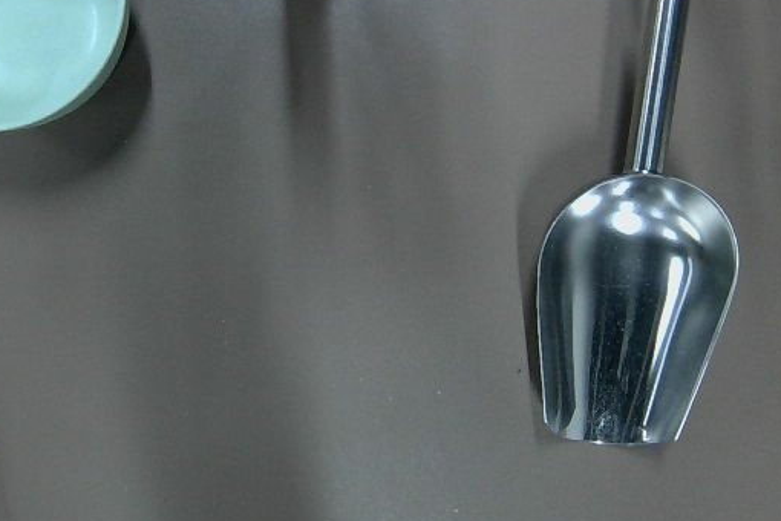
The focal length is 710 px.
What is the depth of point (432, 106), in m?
0.394
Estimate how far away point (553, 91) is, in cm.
39.2
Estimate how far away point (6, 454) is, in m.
0.393
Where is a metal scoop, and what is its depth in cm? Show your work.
Location: (637, 264)
Opposite edges: (584, 194), (736, 250)
Span in pixels = sqrt((736 - 584)^2 + (250 - 194)^2) = 162 px
Actual span: about 7.7 cm
Depth = focal length * actual span / span in pixels = 710 * 7.7 / 162 = 33.7 cm
